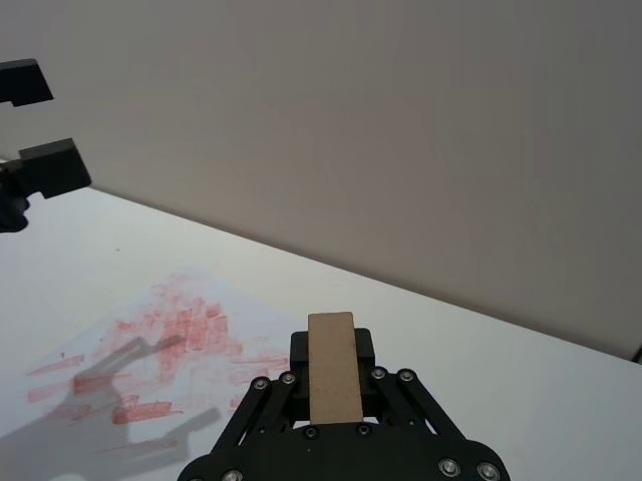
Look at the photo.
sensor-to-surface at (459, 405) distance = 29.9 centimetres
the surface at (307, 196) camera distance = 42.6 centimetres
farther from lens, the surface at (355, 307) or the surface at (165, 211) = the surface at (165, 211)
